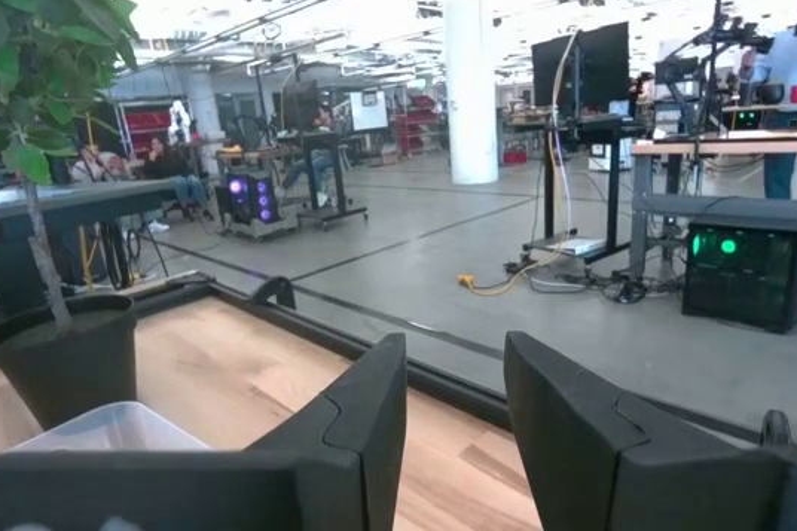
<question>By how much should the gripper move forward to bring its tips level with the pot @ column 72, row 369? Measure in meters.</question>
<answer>Approx. 0.253 m.</answer>
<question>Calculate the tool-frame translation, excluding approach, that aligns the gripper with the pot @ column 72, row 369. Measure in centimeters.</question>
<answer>29.8 cm left, 16.9 cm down.</answer>
